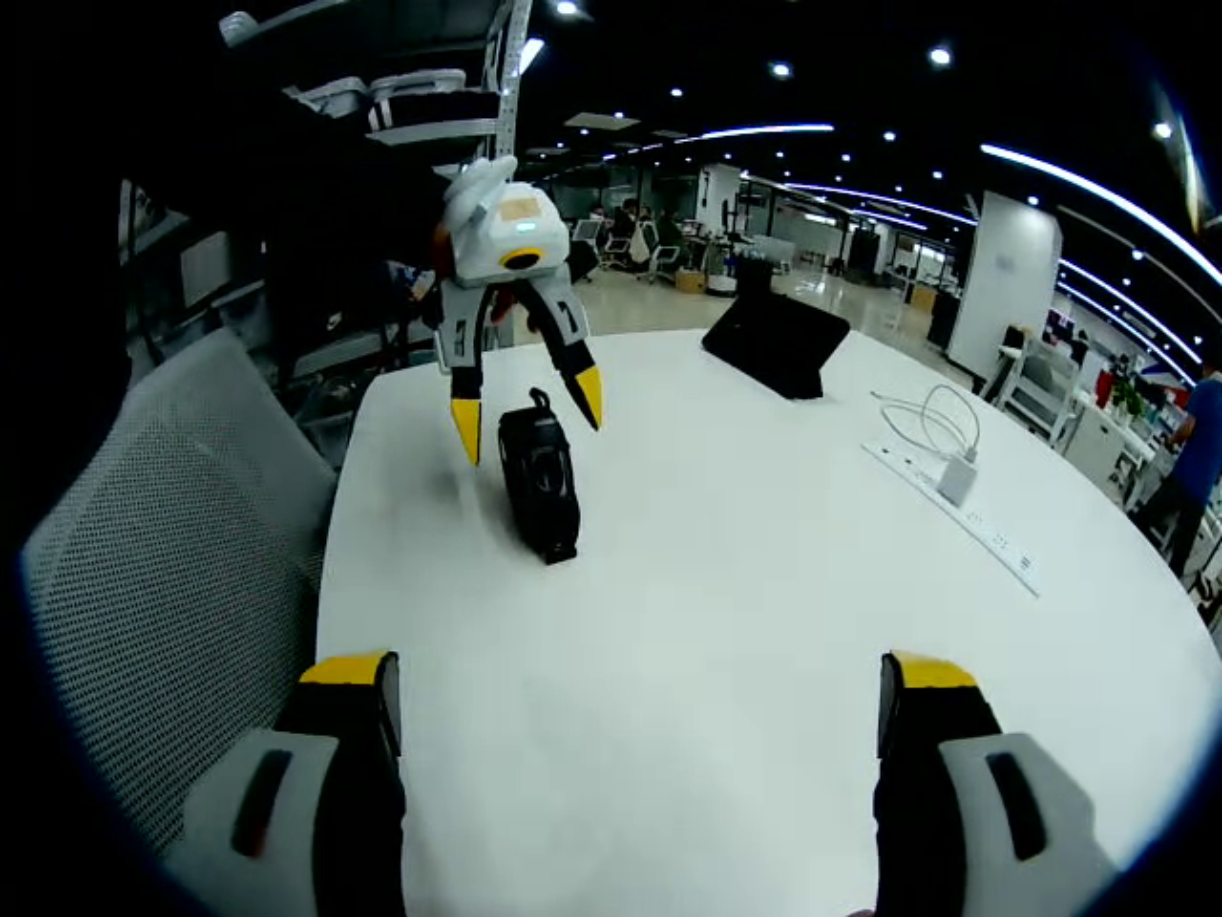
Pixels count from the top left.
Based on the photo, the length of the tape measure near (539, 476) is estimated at 11.1cm.
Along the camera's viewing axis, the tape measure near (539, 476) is 26.5cm out.
